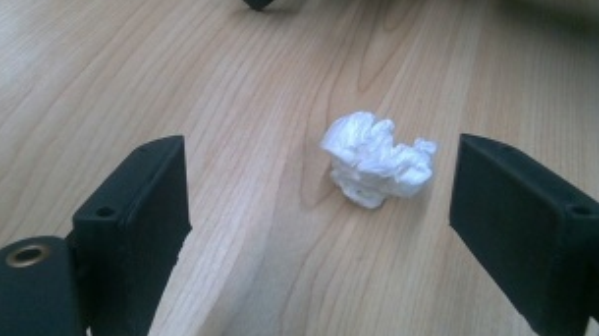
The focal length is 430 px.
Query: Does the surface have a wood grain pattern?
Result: Yes, it does.
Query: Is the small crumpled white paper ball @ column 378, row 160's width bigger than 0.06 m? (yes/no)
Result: No.
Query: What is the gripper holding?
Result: Nothing; its jaws are open.
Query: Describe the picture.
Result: A crumpled white wad that looks like paper or tissue lies on a light wood-grain surface between the open black jaws of a gripper.
